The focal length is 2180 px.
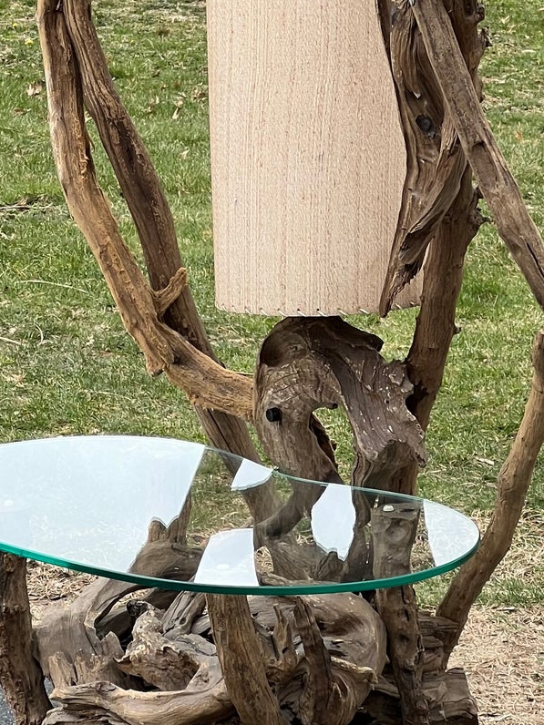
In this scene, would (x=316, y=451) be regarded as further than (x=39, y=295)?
No

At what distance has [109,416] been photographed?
5742 mm

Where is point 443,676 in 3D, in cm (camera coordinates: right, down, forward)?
(28, 51, 360)

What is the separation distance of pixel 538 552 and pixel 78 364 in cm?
164

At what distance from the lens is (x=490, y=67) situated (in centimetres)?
963

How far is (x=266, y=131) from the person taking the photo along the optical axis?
11.4ft

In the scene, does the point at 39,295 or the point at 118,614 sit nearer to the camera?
the point at 118,614

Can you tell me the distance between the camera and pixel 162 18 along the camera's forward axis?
10.2m

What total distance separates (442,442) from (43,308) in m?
1.51

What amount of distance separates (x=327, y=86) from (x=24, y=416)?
247 centimetres

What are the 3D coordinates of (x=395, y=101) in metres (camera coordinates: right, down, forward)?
(0.20, -0.41, 3.45)

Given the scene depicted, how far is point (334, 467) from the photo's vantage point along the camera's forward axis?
369 centimetres

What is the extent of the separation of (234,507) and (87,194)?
0.61m

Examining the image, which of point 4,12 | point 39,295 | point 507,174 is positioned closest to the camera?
point 507,174

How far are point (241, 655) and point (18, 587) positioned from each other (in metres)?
0.42

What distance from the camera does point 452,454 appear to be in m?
5.63

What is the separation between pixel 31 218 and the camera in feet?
24.6

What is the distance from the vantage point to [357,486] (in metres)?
3.53

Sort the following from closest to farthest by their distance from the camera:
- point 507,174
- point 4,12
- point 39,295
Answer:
point 507,174 < point 39,295 < point 4,12

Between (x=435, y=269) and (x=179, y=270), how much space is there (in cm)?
47

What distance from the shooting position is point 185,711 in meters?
3.35

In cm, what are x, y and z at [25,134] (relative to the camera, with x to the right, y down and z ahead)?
(-95, -88, 839)
